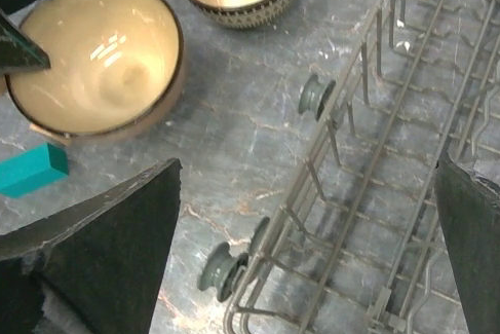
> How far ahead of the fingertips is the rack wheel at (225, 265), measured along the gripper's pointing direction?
about 0.8 cm
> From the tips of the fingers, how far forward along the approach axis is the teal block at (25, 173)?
about 11.1 cm
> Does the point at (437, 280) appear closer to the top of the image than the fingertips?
no
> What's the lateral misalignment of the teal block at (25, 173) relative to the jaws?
23.3 cm to the left
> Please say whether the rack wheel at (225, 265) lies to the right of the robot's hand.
no
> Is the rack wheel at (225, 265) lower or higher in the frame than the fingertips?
lower
